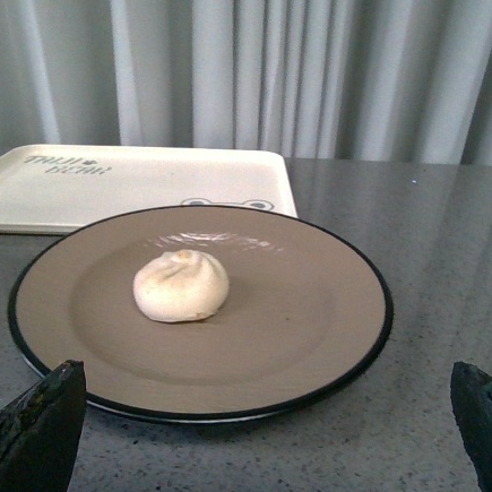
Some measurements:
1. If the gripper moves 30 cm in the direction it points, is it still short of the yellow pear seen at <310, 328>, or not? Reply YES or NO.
no yellow pear visible
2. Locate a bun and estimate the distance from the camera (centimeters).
<182, 285>, 26.1 cm
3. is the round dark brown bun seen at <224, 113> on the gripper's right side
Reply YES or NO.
not visible
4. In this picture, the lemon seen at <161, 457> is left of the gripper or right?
not visible
